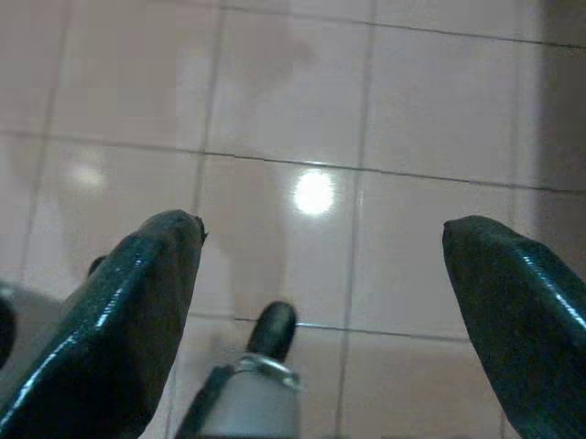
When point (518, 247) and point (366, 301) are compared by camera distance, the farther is point (366, 301).
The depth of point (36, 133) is 0.68 meters.
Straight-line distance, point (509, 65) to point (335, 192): 0.44 meters.
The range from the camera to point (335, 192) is 0.68 meters.
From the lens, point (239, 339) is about 0.65 meters away.
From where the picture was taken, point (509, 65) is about 0.74 meters away.
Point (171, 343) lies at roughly 0.08 meters from the camera.
